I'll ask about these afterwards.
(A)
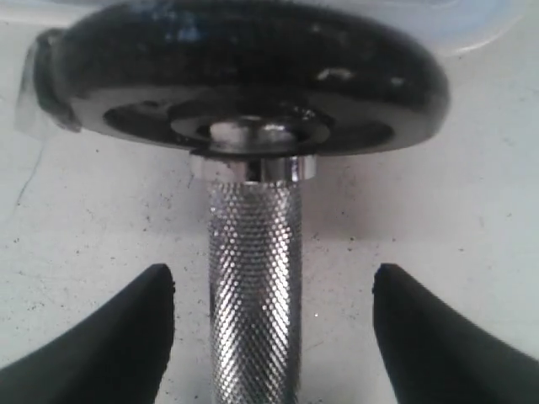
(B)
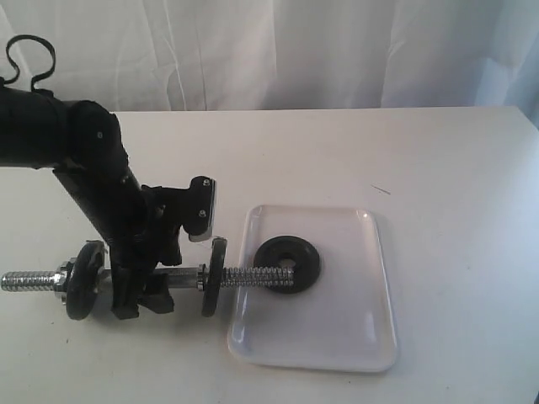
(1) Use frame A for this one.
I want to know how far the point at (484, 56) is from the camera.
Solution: 0.14 meters
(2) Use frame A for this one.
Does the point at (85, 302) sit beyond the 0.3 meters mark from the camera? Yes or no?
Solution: No
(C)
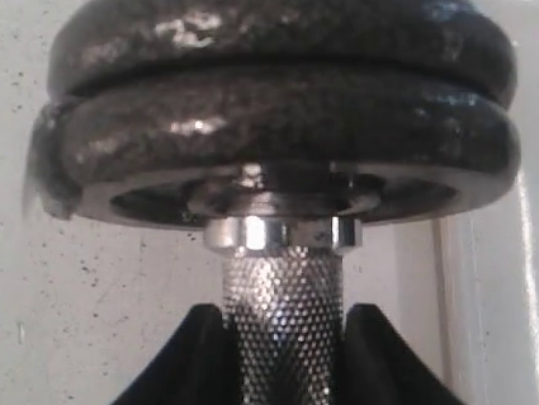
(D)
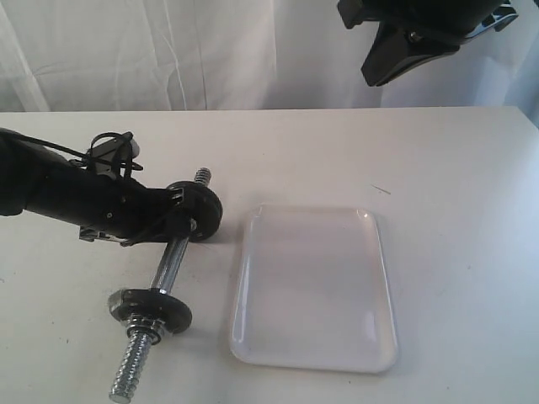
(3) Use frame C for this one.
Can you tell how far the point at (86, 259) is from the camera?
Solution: 0.15 meters
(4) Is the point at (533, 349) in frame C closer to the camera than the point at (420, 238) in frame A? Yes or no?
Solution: No
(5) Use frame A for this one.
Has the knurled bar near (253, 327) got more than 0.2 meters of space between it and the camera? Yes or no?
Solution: No
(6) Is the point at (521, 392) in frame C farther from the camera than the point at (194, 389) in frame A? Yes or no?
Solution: Yes
